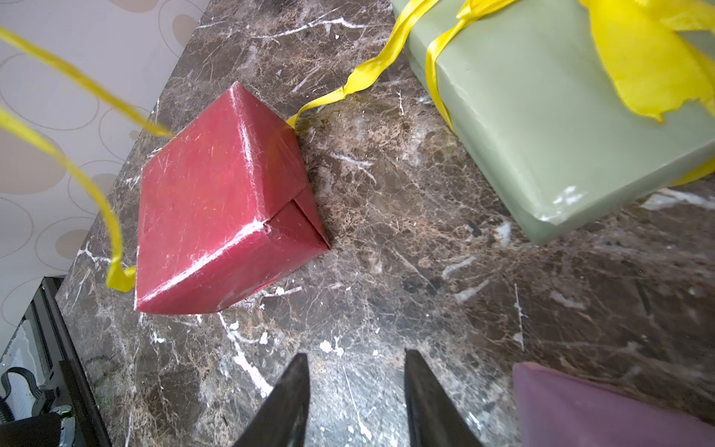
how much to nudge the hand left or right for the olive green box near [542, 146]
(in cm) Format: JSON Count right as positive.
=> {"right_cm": 8.0}
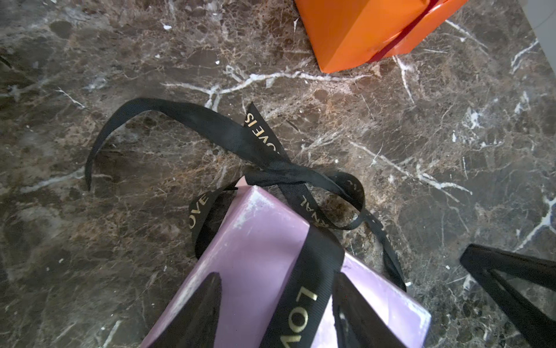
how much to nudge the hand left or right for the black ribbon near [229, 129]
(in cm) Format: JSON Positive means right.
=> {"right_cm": -4.3}
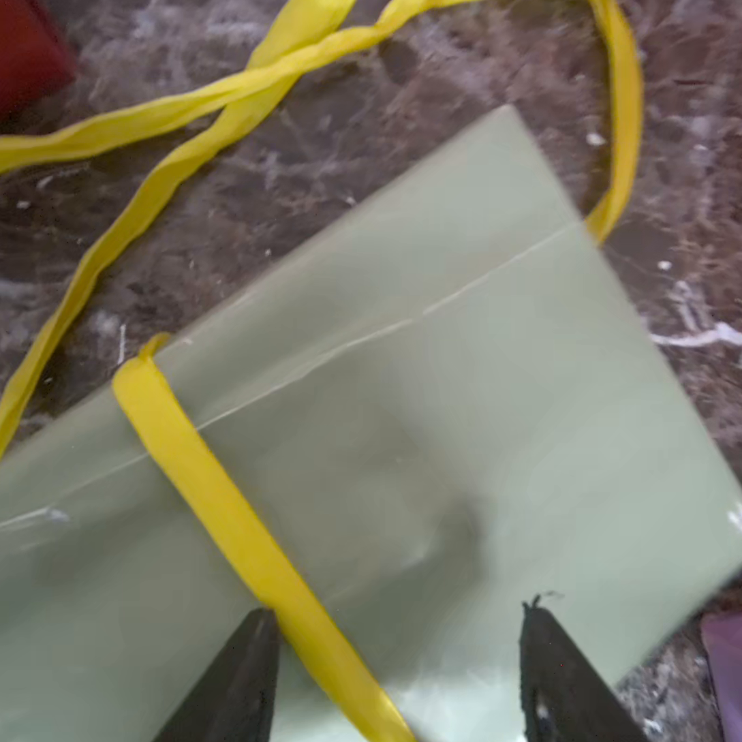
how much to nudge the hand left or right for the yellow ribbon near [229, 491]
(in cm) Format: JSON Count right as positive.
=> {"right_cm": -3.4}
